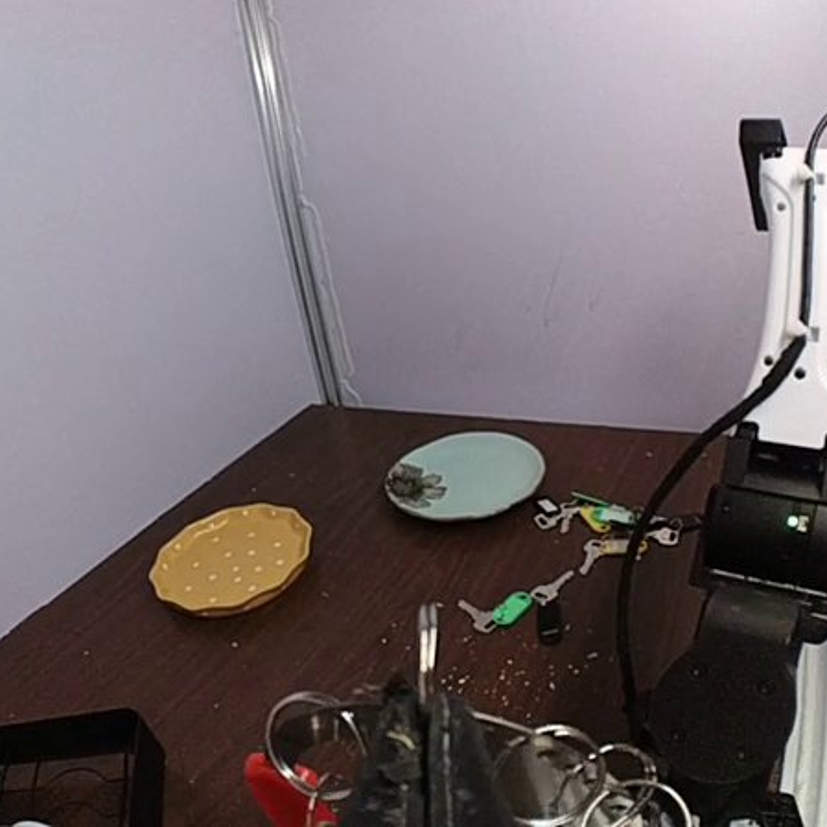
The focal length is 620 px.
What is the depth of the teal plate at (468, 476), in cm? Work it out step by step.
True size ≈ 19.3 cm
Edges: (387, 477), (542, 477)
Size in the image = 542 − 387 = 155 px
Distance from the camera = focal length × true size ÷ size in the image = 620 × 19.3 ÷ 155 = 77.2 cm
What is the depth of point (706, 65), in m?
0.626
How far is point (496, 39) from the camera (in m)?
0.734
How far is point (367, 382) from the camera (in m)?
1.102
